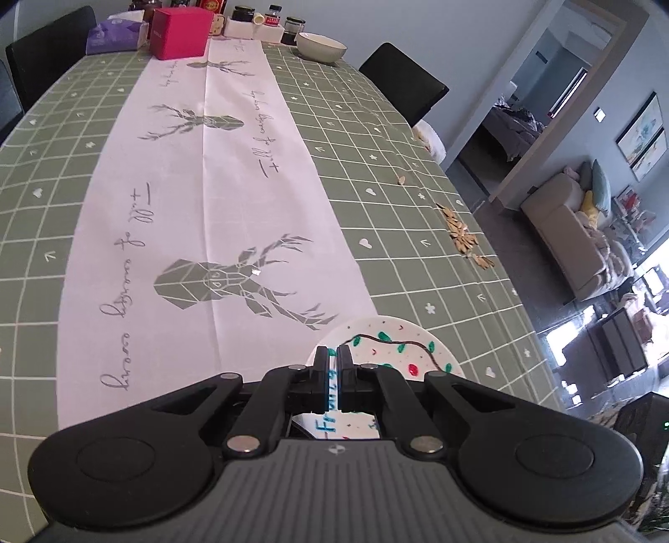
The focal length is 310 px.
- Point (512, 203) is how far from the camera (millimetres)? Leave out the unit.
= 2248
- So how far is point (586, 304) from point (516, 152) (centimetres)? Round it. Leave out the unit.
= 179
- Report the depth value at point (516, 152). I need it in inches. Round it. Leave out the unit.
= 111
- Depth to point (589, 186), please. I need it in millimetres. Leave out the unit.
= 1994
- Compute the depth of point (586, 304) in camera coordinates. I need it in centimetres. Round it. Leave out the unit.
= 222
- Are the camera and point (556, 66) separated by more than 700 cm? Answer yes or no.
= No.
